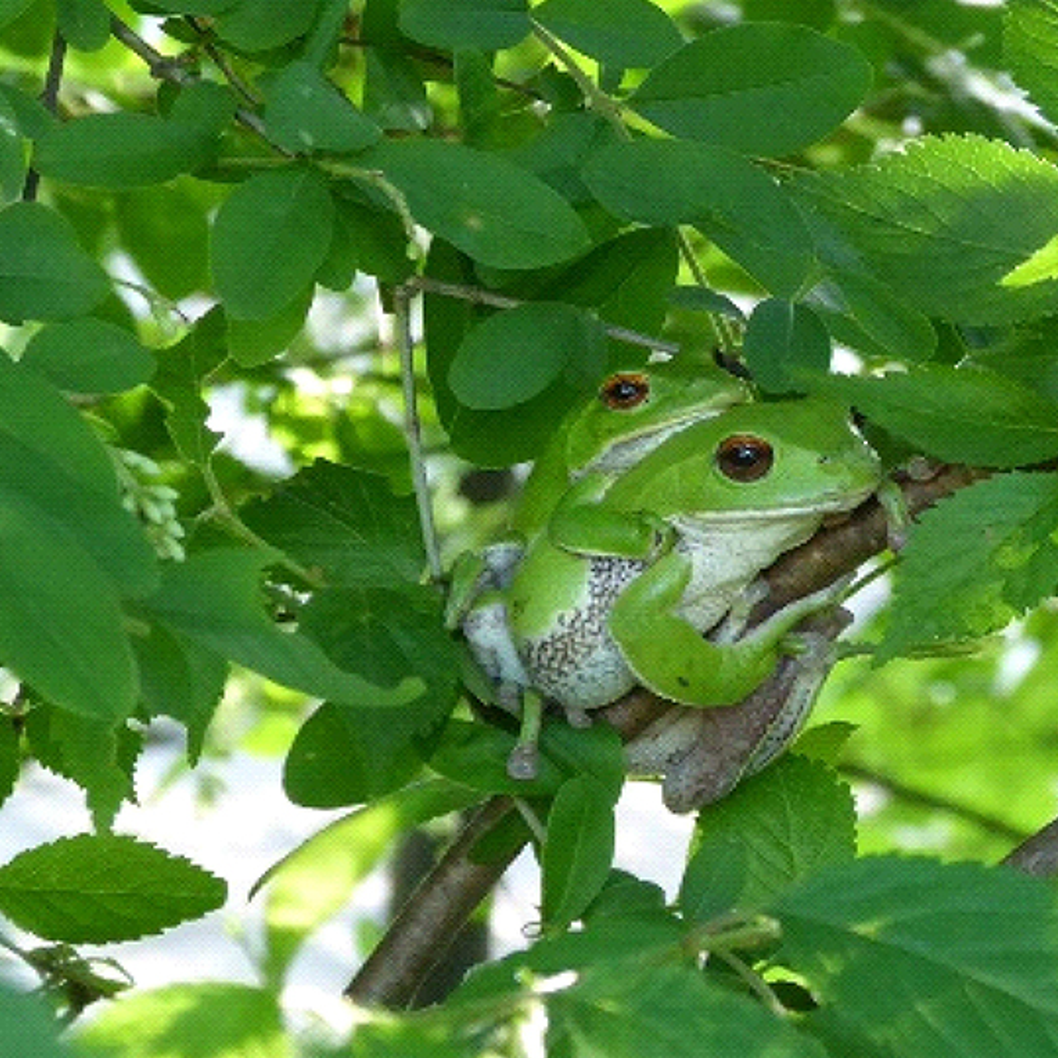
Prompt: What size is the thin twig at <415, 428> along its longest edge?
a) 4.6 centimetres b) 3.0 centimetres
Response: a

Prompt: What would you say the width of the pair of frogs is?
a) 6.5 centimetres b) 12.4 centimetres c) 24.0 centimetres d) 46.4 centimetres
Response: a

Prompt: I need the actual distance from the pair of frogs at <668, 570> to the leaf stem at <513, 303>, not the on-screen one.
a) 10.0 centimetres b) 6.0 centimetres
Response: b

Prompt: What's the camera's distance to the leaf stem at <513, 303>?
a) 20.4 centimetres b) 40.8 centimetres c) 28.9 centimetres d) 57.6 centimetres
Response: d

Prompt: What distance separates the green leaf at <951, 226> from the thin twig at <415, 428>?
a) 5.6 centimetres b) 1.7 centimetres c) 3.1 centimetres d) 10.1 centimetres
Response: d

